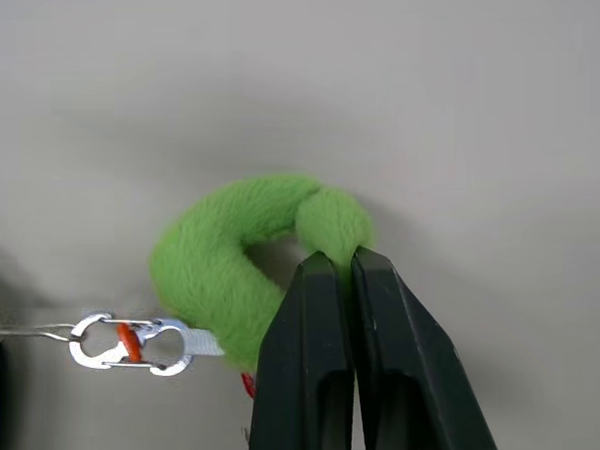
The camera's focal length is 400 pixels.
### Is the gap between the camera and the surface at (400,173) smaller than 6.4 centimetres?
no

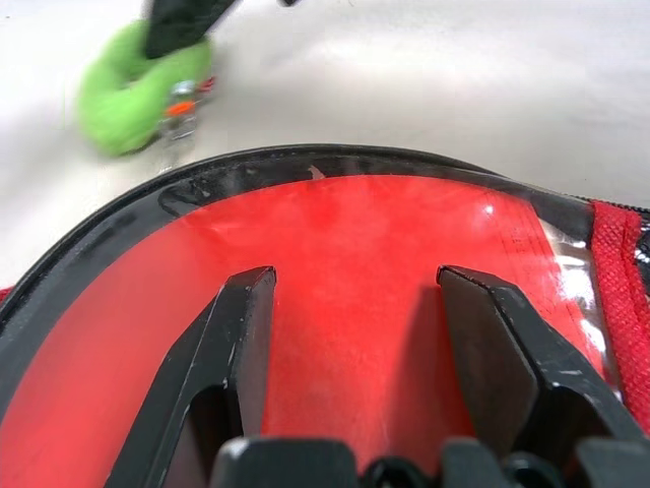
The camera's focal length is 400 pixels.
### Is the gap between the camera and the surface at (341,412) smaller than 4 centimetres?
no

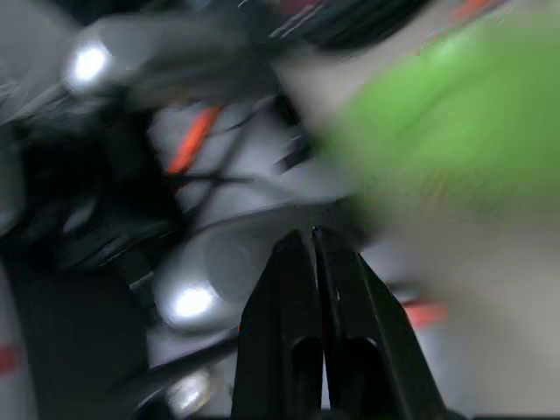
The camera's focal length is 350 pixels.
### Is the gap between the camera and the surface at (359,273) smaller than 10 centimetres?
yes

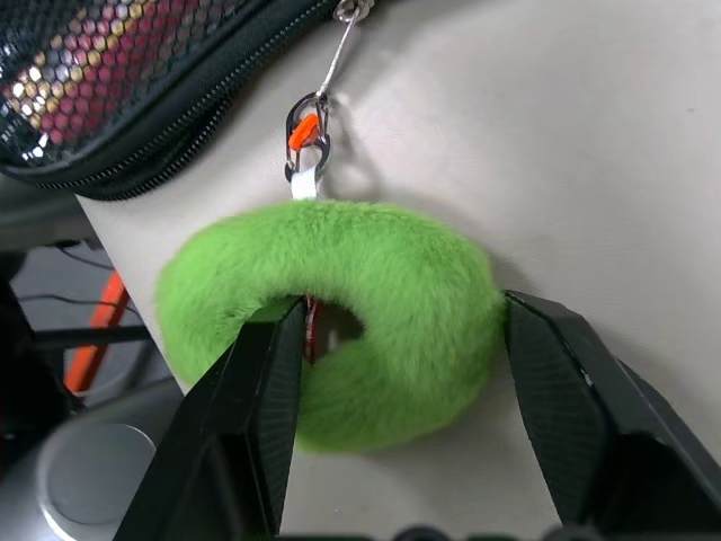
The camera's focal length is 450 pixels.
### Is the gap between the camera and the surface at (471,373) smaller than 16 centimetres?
yes

